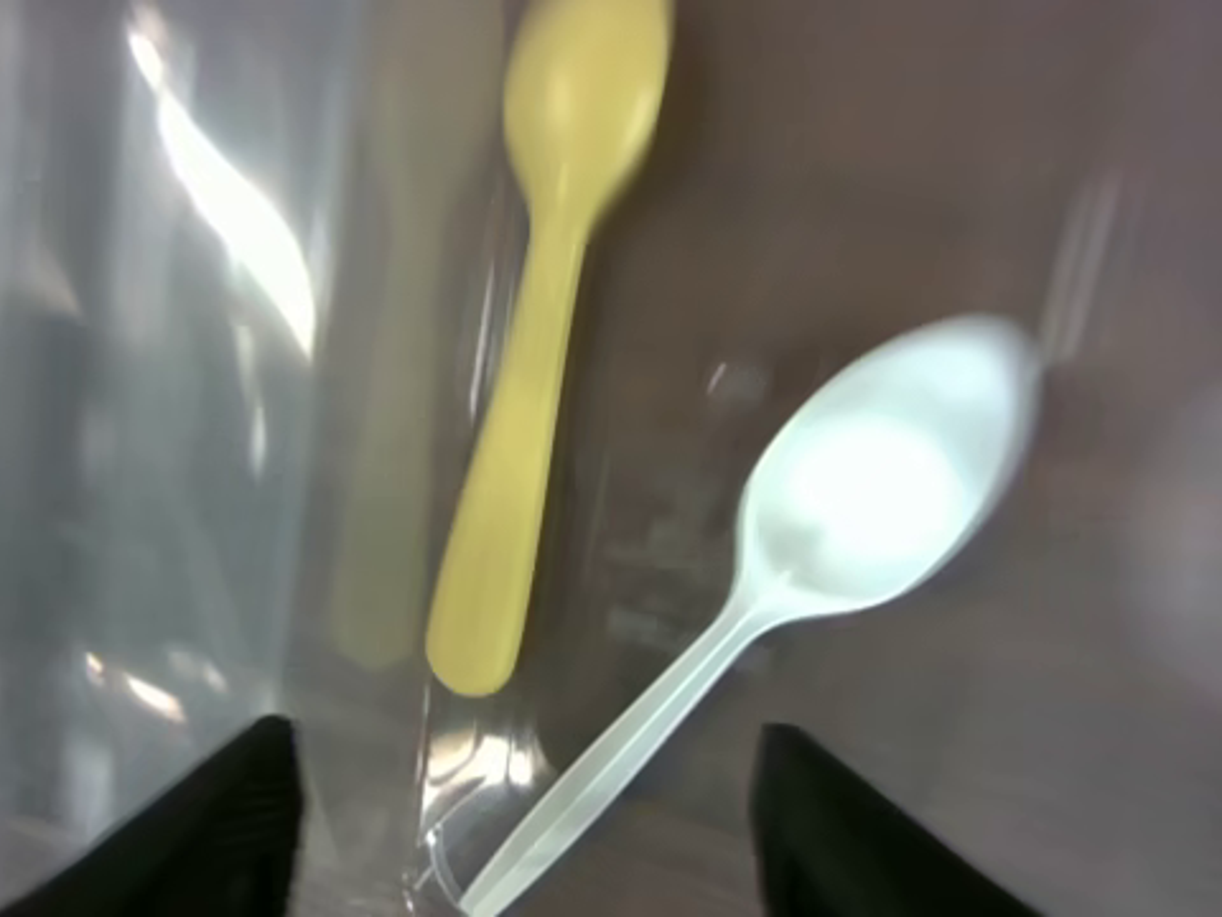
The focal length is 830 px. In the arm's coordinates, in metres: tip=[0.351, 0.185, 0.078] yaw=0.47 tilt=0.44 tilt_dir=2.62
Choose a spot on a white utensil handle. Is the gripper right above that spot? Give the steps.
White utensil handle: pixel (622, 750)
Spot straight below the gripper: (628, 596)
Offset right in the image ≈ -0.001 m
Offset up in the image ≈ -0.032 m
Image right, in the arm's axes = (cos(yaw), sin(yaw)) = (cos(0.47), sin(0.47)) = (0.892, 0.453)
Image up, in the arm's axes = (-sin(yaw), cos(yaw)) = (-0.453, 0.892)
Move = offset right × image right + offset up × image up = -0.001 × (0.892, 0.453) + (-0.032) × (-0.453, 0.892) = (0.014, -0.029) m
Goal = tip + move = (0.351, 0.185) + (0.014, -0.029) = (0.365, 0.156) m
Distance to move = √(0.014² + (-0.029)²) = 0.032 m
Lined up (within 0.02 m)? 0.032 ≥ 0.02, so no
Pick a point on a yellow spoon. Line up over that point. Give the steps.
Yellow spoon: pixel (594, 42)
Spot straight below the gripper: (628, 596)
Offset right in the image ≈ -0.006 m
Offset up in the image ≈ 0.111 m
Image right, in the arm's axes = (cos(yaw), sin(yaw)) = (cos(0.47), sin(0.47)) = (0.892, 0.453)
Image up, in the arm's axes = (-sin(yaw), cos(yaw)) = (-0.453, 0.892)
Move = offset right × image right + offset up × image up = -0.006 × (0.892, 0.453) + 0.111 × (-0.453, 0.892) = (-0.056, 0.096) m
Goal = tip + move = (0.351, 0.185) + (-0.056, 0.096) = (0.295, 0.281) m
Distance to move = √((-0.056)² + 0.096²) = 0.111 m
Lined up already (within 0.02 m)? 0.111 ≥ 0.02, so no
